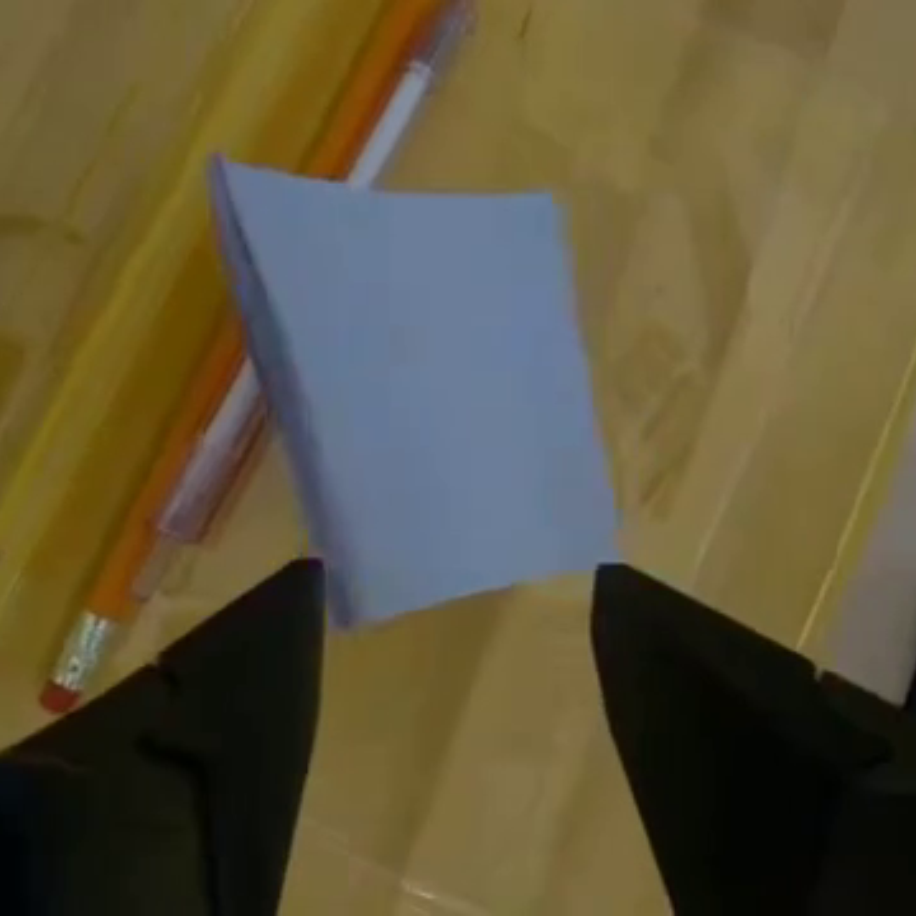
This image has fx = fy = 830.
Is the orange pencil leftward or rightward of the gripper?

Left.

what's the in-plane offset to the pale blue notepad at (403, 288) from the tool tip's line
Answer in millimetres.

Left by 9 mm, then up by 36 mm.

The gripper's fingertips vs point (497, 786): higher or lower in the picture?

Higher.

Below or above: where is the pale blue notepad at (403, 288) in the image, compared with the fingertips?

Above.

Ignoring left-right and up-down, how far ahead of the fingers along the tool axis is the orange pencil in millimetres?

Roughly 98 mm.

